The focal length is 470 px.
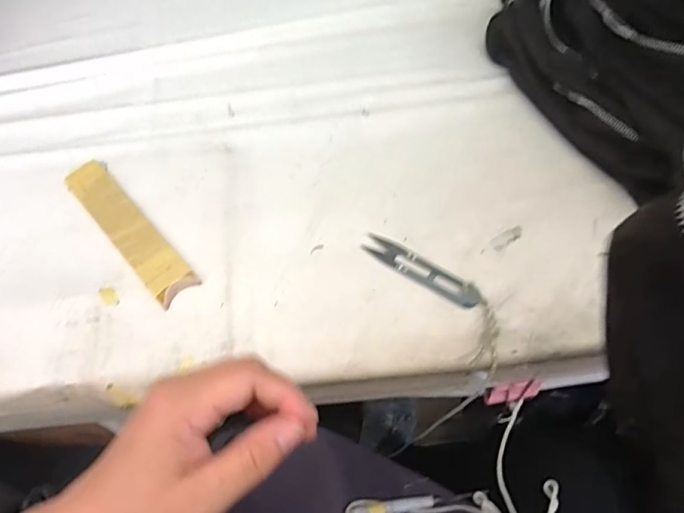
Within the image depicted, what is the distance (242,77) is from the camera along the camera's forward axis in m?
0.530

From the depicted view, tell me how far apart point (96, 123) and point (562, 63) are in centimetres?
48.1

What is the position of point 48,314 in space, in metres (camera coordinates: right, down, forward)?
(-0.225, 0.044, 0.345)

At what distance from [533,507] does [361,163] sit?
0.359m

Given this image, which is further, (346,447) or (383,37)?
(383,37)

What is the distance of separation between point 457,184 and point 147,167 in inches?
11.58

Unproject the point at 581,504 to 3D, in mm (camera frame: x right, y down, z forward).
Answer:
(218, 228, 450)

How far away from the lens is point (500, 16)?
1.723 feet

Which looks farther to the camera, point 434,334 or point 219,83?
point 219,83

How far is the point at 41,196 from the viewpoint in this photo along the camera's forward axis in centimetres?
41.1

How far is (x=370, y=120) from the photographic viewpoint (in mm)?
481

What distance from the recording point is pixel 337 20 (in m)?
0.574

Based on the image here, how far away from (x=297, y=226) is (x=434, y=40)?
30.9cm

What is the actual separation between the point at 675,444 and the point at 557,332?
0.427ft

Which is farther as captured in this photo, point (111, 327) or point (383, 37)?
point (383, 37)

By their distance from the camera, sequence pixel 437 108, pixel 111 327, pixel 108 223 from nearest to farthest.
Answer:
pixel 111 327 → pixel 108 223 → pixel 437 108

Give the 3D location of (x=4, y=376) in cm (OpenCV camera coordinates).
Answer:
(-24.2, 8.6, 32.0)

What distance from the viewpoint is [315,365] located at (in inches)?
13.94

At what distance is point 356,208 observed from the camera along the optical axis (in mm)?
429

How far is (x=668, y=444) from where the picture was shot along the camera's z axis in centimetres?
25.5

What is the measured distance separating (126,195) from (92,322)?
12.3cm

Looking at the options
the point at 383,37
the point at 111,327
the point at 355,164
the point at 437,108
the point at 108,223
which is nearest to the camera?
the point at 111,327

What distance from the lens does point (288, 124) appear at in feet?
1.591
